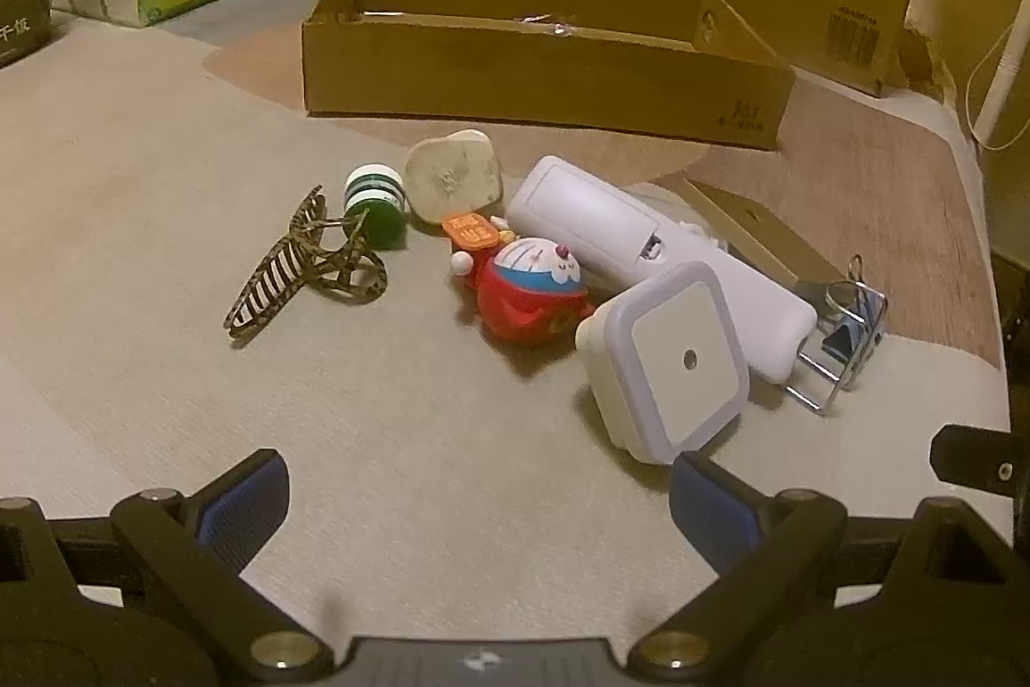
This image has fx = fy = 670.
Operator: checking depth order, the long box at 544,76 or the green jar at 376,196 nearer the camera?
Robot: the green jar
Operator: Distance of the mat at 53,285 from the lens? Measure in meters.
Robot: 0.290 meters
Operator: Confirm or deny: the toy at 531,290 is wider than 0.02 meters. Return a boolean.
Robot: true
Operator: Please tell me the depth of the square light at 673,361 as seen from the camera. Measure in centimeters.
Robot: 23.2 centimeters
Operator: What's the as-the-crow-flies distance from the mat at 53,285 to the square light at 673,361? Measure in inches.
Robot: 11.6 inches
